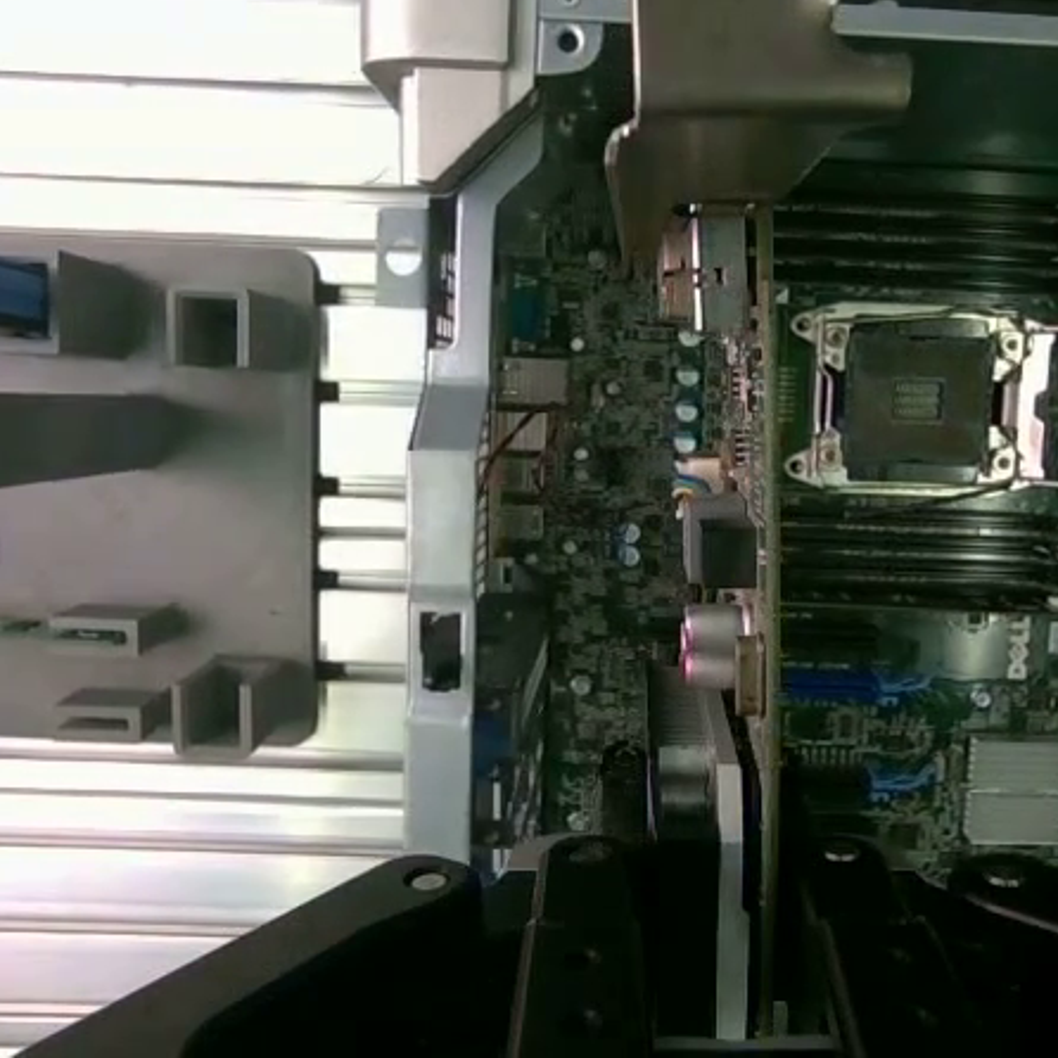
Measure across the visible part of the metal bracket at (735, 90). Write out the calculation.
True size ~ 2.8 cm
Endpoints: (636, 90), (909, 90)
Size in the image = 909 - 636 = 273 px
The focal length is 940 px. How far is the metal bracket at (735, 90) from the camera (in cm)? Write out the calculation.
Depth = focal length * true size / size in the image = 940 * 2.8 / 273 = 9.6 cm
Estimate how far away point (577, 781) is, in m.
0.385
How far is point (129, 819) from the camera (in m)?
0.403
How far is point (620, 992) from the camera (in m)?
0.079
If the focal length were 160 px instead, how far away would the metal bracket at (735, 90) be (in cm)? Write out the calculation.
Depth = focal length * true size / size in the image = 160 * 2.8 / 273 = 1.6 cm
